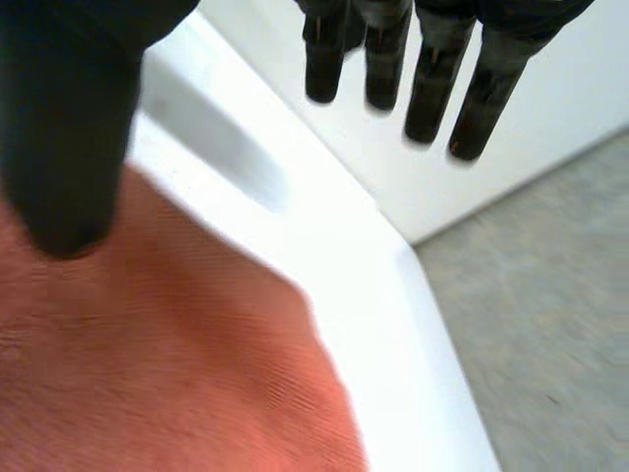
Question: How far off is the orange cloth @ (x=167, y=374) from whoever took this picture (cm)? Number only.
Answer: 17.5

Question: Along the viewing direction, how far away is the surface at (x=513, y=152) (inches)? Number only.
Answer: 26.3

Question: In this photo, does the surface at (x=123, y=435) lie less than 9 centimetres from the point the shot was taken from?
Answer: no

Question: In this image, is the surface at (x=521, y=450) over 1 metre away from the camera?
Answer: no

